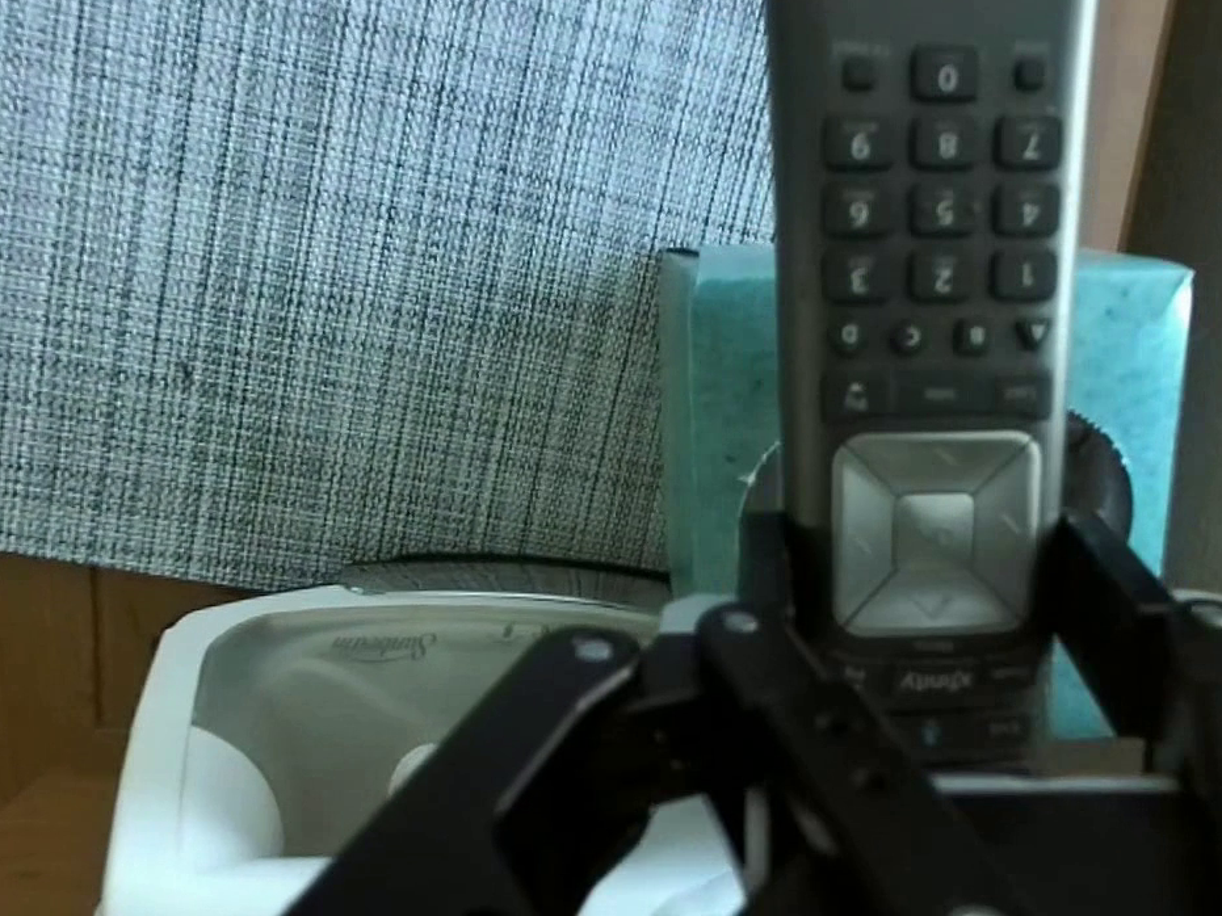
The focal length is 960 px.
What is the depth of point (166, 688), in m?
0.266
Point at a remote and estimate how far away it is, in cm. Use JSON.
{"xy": [932, 61], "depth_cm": 13.4}
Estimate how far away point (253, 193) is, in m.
0.297
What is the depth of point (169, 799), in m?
0.236
